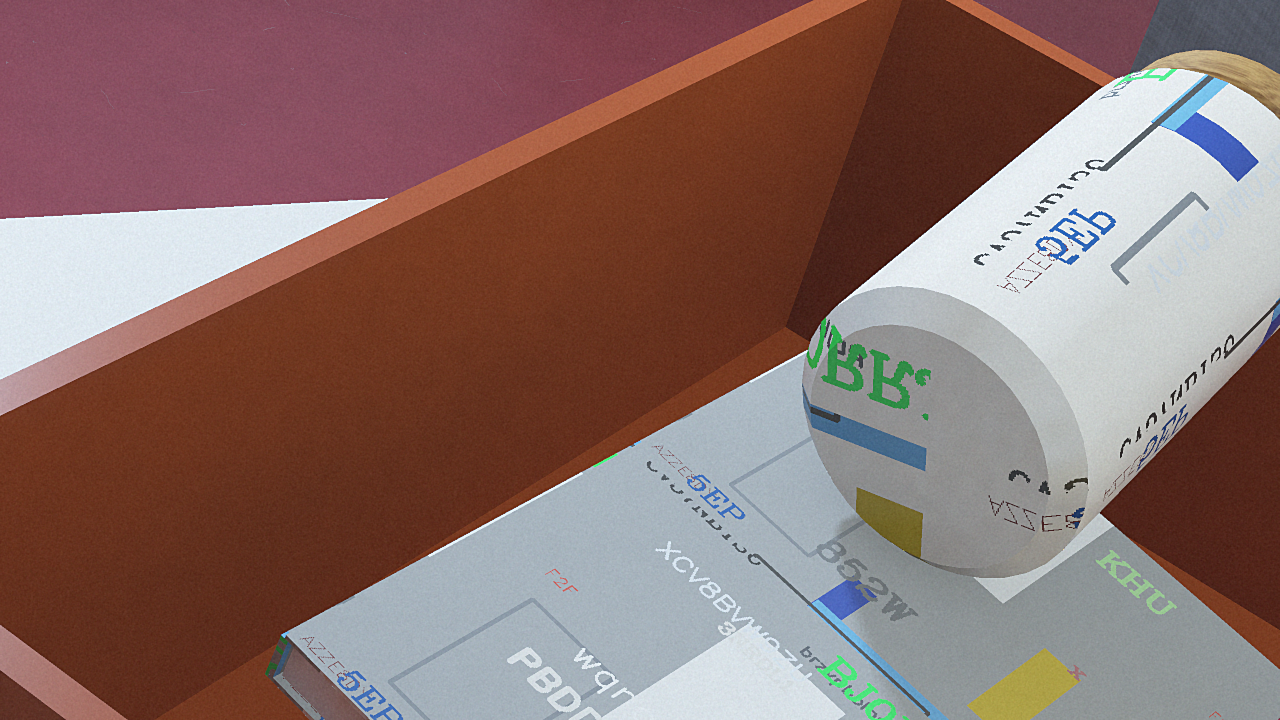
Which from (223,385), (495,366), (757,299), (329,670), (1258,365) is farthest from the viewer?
(757,299)

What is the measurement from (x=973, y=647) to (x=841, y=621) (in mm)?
31

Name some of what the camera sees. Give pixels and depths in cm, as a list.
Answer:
- jar [1058, 321]: 61.3 cm

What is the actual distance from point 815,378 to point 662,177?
0.12 meters

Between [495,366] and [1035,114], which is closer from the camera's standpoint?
[495,366]

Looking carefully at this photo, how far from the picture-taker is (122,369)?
1.867ft

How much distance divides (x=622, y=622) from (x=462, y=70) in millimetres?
1965

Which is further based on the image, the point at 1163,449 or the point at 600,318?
the point at 1163,449

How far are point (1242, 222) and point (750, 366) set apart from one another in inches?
8.39

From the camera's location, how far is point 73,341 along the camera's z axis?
2.533ft

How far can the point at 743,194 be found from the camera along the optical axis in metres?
0.79

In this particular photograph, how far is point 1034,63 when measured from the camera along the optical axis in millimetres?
790

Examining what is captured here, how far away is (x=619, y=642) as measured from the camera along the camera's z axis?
1.974ft

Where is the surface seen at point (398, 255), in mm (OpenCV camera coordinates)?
(-52, -23, 639)

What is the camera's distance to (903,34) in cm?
81.0

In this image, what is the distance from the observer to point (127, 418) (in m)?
0.58

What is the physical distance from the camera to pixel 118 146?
7.531 ft

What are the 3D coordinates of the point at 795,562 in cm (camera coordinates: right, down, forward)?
(3.4, 4.4, 63.9)
